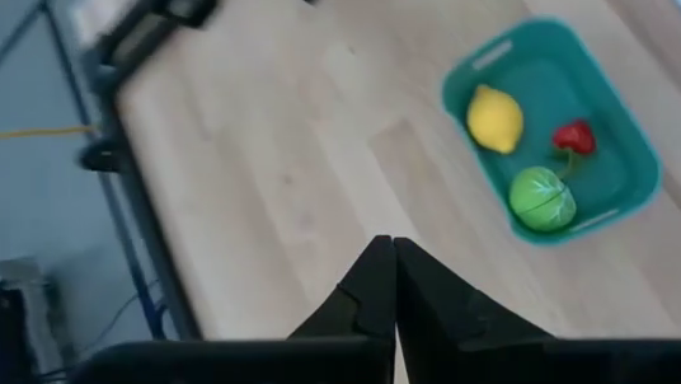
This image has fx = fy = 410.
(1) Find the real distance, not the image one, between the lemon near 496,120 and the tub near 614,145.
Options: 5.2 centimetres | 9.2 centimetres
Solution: 9.2 centimetres
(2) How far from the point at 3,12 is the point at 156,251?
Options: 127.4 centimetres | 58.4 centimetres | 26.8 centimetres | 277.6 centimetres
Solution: 277.6 centimetres
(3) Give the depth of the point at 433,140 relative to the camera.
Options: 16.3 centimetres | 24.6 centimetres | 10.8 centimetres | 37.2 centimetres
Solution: 37.2 centimetres
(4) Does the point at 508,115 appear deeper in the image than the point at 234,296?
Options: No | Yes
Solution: No
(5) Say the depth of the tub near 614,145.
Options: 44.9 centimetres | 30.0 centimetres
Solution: 30.0 centimetres
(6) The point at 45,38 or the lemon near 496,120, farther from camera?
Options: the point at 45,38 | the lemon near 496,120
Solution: the point at 45,38
